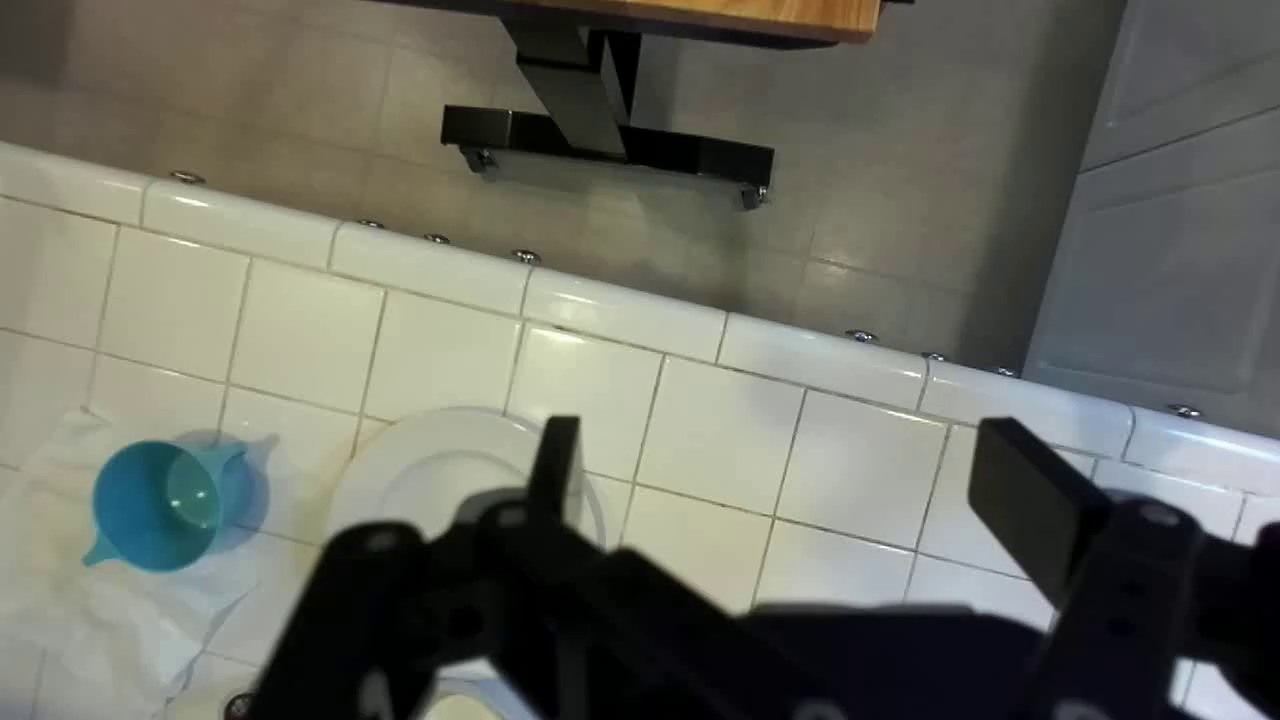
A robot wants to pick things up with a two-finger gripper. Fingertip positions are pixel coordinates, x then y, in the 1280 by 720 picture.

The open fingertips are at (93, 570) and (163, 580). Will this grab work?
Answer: No

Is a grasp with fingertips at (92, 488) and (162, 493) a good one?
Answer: Yes

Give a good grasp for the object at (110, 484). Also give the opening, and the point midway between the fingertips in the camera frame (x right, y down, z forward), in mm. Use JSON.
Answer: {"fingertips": [[204, 496], [275, 448]], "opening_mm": 67, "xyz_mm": [-302, 83, 551]}

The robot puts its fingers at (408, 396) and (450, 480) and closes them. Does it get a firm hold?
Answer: Yes

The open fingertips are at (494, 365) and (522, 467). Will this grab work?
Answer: No

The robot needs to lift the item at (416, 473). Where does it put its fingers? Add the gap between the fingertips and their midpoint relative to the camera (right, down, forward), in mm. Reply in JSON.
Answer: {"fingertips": [[410, 401], [440, 487]], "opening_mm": 71, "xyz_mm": [-171, 65, 577]}

